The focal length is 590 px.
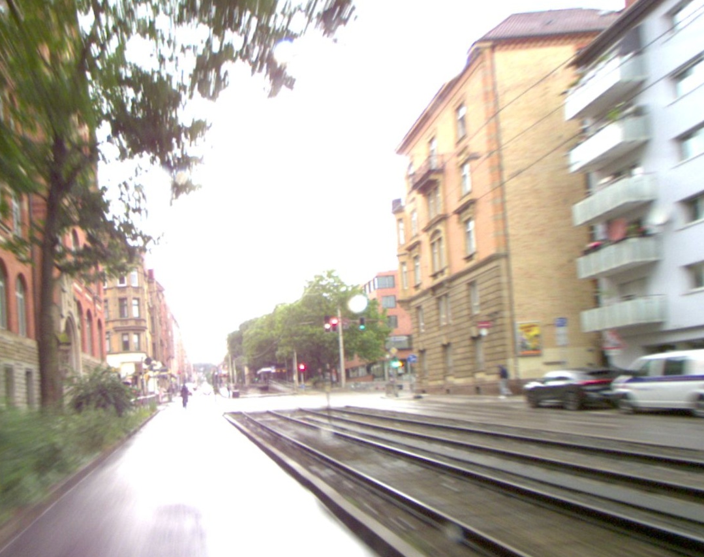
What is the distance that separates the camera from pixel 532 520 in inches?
370

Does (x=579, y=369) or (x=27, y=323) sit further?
(x=579, y=369)

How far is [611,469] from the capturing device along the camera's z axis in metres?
15.0

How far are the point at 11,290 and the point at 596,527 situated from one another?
2173 centimetres

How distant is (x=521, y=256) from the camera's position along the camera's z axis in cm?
3739

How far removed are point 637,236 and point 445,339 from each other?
1473cm

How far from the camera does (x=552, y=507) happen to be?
10.4 metres

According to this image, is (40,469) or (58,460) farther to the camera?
(58,460)

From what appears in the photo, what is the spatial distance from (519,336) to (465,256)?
272 inches

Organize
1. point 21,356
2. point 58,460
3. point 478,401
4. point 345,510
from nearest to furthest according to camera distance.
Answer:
point 58,460 < point 345,510 < point 21,356 < point 478,401

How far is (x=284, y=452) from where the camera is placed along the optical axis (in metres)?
21.9

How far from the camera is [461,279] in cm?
4168

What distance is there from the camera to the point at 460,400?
41569 millimetres

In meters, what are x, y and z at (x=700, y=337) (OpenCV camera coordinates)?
(13.49, 2.81, 29.05)

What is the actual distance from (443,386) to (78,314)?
1030 inches

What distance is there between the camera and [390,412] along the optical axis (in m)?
46.1

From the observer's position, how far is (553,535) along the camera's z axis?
857cm

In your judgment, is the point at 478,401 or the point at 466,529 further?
the point at 478,401

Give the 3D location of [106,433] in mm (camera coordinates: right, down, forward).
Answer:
(-5367, 3322, 11913)

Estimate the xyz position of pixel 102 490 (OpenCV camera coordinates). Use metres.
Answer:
(-3.97, 3.35, 8.57)

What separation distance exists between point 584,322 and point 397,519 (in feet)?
97.1

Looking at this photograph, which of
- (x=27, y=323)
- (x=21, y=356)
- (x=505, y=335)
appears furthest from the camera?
(x=505, y=335)

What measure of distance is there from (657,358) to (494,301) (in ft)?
28.2
